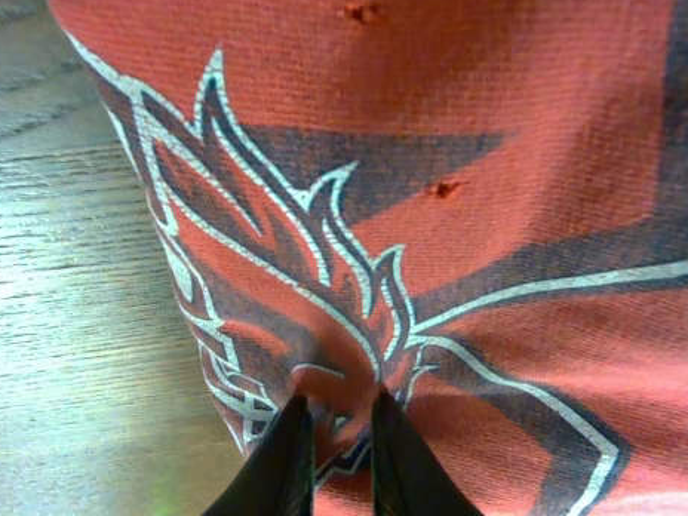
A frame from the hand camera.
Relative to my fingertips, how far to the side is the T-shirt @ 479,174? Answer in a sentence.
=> Centering the tool tip on the T-shirt @ 479,174 calls for a sideways translation of 0.9 inches to the right.
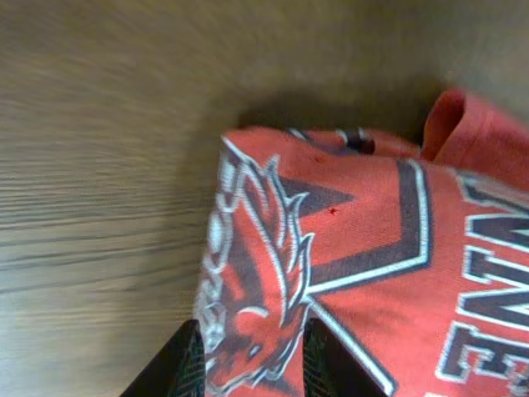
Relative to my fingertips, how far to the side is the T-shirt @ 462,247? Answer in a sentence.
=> Centering the tool tip on the T-shirt @ 462,247 calls for a sideways translation of 2.9 inches to the right.
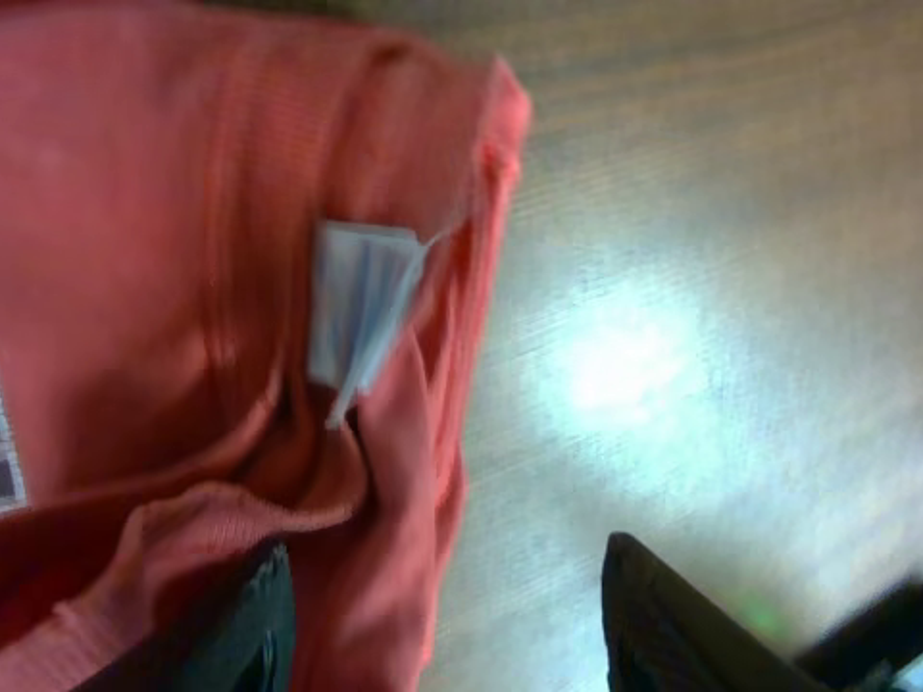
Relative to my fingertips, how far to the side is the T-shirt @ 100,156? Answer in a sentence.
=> Centering the tool tip on the T-shirt @ 100,156 calls for a sideways translation of 3.4 inches to the left.
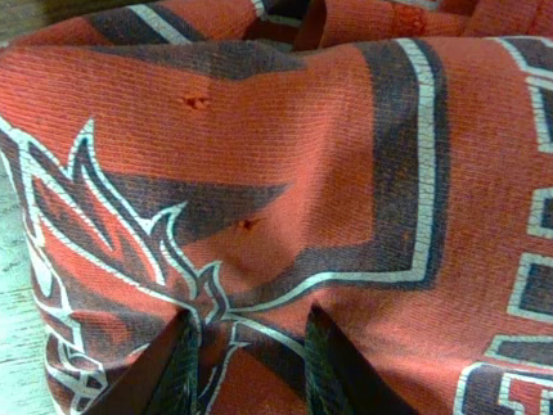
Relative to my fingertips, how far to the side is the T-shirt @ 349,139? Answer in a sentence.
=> Centering the tool tip on the T-shirt @ 349,139 calls for a sideways translation of 0.7 inches to the right.
